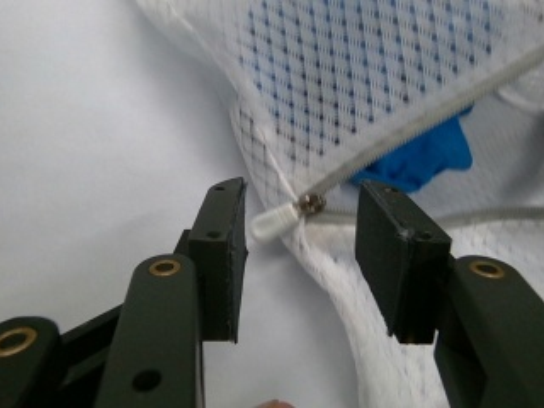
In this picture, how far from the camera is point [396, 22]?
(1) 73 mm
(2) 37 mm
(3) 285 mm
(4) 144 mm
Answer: (4) 144 mm
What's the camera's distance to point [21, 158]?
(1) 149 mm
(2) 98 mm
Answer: (1) 149 mm
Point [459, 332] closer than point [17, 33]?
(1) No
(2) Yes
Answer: (2) Yes
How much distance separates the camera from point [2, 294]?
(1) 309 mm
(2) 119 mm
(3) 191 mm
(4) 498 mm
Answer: (2) 119 mm
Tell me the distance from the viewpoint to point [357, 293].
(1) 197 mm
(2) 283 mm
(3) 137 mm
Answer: (3) 137 mm
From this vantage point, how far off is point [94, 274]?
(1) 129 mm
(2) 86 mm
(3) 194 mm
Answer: (1) 129 mm
